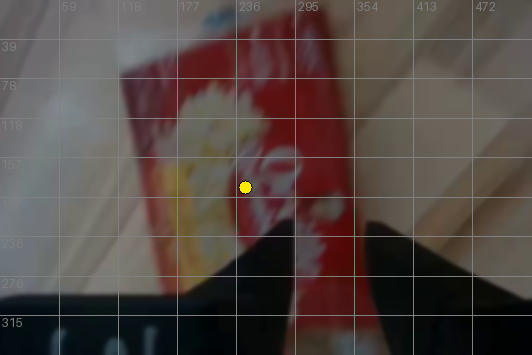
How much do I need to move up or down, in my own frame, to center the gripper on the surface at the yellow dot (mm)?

Up by 8 millimetres.

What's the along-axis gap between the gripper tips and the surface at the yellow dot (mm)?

Around 25 millimetres.

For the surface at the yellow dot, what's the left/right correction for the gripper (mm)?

Left by 34 millimetres.

